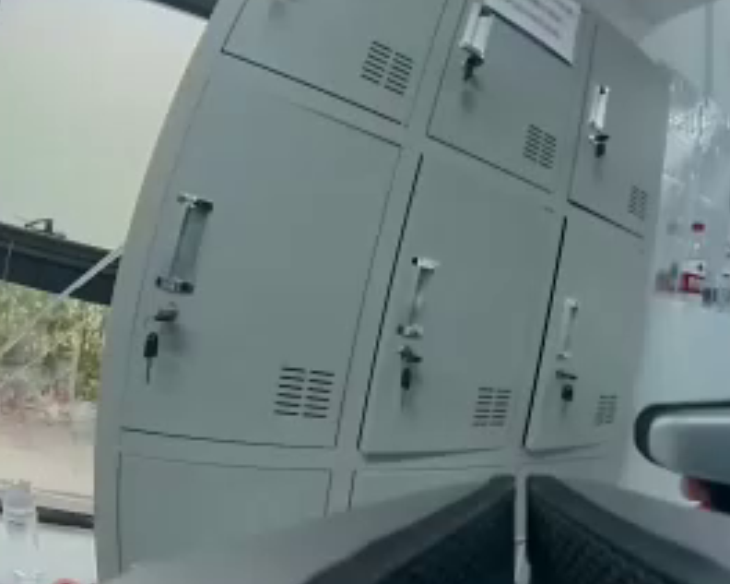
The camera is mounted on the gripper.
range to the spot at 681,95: 0.80 meters
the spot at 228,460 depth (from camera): 0.52 meters
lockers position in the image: 377,256
